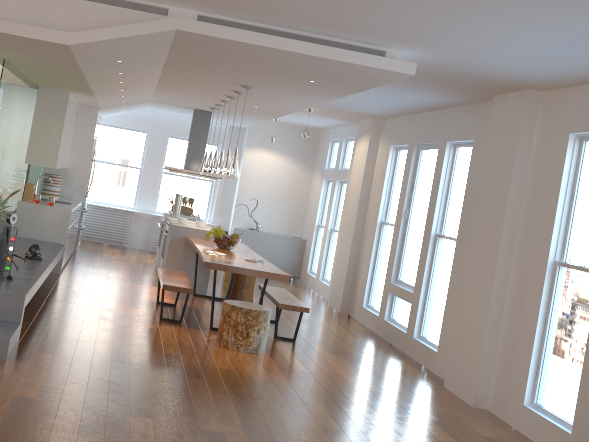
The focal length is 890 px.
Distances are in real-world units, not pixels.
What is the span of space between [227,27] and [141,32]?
0.63 meters

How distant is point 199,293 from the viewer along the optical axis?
1153cm

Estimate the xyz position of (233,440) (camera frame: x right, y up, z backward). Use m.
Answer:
(-0.37, -1.30, -5.33)

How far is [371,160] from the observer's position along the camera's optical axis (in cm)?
1227

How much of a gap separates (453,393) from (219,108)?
611 centimetres

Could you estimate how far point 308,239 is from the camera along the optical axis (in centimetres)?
1562

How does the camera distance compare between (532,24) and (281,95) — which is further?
(281,95)

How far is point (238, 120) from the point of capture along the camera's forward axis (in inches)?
572

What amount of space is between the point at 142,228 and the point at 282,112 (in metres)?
5.45

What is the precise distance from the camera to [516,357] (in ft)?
24.1

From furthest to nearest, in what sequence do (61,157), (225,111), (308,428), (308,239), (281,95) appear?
(308,239) > (225,111) > (61,157) > (281,95) > (308,428)

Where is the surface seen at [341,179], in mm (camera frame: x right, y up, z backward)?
(729, 654, -13982)

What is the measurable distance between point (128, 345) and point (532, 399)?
325cm

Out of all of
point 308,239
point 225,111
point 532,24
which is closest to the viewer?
point 532,24

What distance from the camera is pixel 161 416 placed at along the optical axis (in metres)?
5.53

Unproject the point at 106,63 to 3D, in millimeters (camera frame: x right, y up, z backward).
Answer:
(-1653, 1385, -7643)

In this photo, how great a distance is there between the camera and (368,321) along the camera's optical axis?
37.4 ft

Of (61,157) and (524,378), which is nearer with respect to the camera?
(524,378)

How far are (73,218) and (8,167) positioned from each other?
2.29 m

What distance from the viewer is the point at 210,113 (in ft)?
44.6

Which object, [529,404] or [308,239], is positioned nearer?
[529,404]

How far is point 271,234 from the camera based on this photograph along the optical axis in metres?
15.6

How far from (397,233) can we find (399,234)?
0.22 ft
